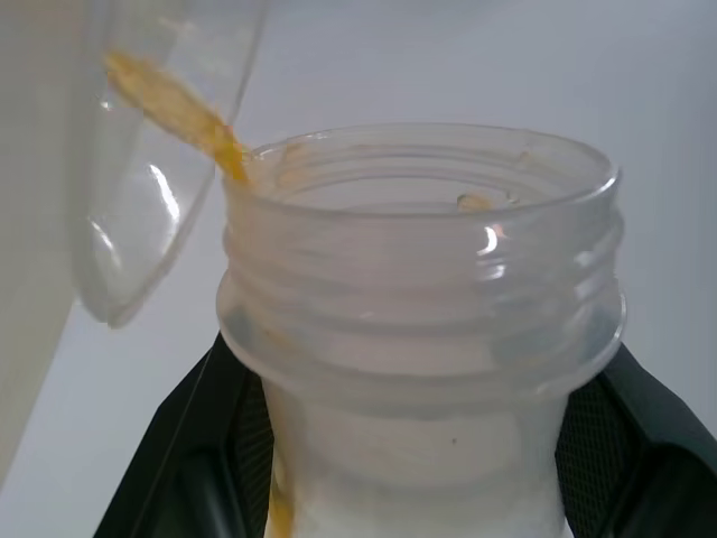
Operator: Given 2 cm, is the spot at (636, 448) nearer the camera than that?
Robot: No
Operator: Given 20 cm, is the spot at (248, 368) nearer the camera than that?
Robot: Yes
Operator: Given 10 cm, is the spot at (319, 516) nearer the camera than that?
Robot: Yes
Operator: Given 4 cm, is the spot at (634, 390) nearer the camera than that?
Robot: No
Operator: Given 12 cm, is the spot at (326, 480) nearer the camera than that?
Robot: Yes
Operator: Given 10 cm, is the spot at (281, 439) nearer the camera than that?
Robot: Yes
